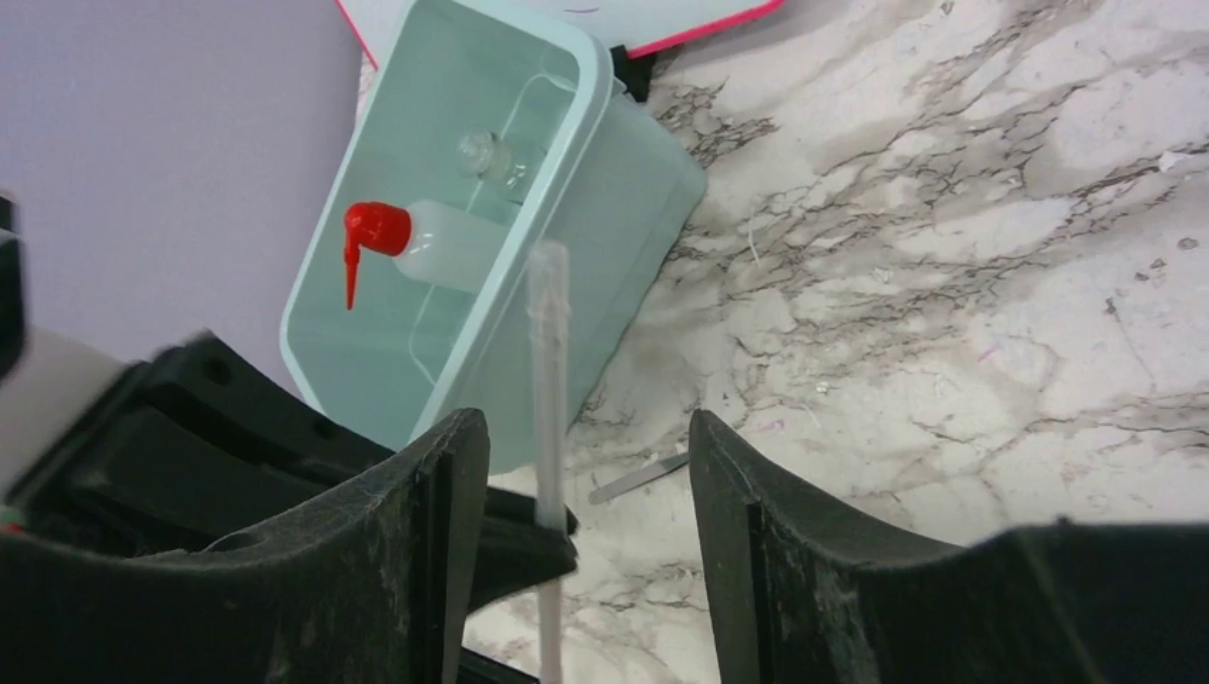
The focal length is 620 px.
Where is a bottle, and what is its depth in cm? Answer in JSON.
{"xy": [442, 242], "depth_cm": 43.4}
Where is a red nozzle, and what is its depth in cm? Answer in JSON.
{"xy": [375, 221], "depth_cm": 40.5}
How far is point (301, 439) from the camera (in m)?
0.171
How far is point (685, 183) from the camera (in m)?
0.381
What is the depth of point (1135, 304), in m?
0.261
